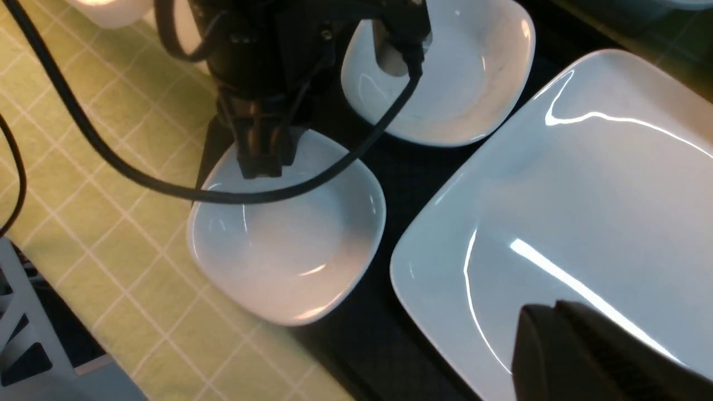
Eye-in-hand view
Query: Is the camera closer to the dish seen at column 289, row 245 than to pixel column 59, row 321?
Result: yep
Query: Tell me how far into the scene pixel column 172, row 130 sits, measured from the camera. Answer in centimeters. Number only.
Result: 41.5
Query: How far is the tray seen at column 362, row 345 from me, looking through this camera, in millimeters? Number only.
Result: 342
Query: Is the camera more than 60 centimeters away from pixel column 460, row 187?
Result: nope
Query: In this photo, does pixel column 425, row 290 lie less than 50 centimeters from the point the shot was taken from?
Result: yep
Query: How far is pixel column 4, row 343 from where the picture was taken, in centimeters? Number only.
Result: 50.5
